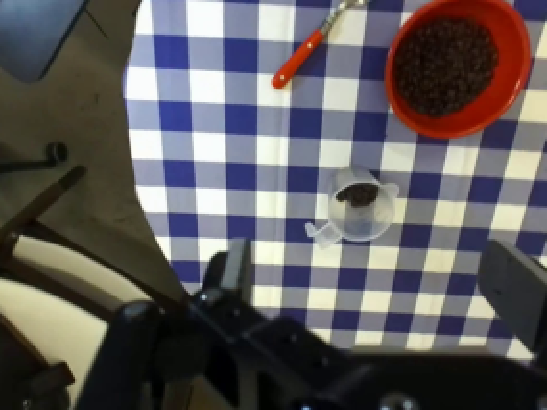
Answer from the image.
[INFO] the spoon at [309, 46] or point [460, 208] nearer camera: the spoon at [309, 46]
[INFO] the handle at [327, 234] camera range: 63.0 cm
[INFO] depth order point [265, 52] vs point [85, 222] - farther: point [85, 222]
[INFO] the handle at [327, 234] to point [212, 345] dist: 52.8 cm
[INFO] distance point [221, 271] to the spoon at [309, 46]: 43.9 cm
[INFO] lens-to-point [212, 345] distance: 11.1 cm
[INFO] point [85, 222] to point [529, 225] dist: 134.1 cm
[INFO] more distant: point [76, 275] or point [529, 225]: point [76, 275]
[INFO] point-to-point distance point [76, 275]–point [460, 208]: 89.2 cm
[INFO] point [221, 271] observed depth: 13.4 cm
